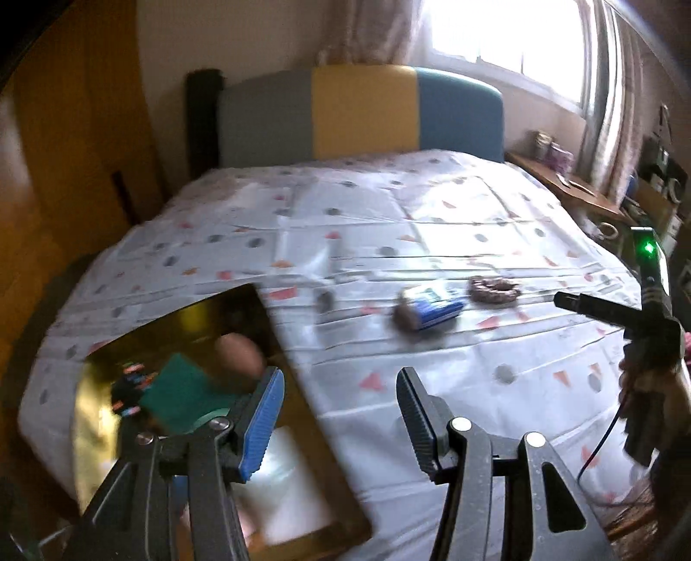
**How wide is the blue tissue pack at (432,307), for grasping purposes?**
5.3 centimetres

**Is the wooden side table at (541,171) or is the green sponge at (184,395) the farther one from the camera?**
the wooden side table

**Work out how far the blue tissue pack at (432,307) is from the camera's viewpoint.**
29.5 centimetres

**Can you tell how far the gold box at (207,327) is from the camera?**
30.0 centimetres

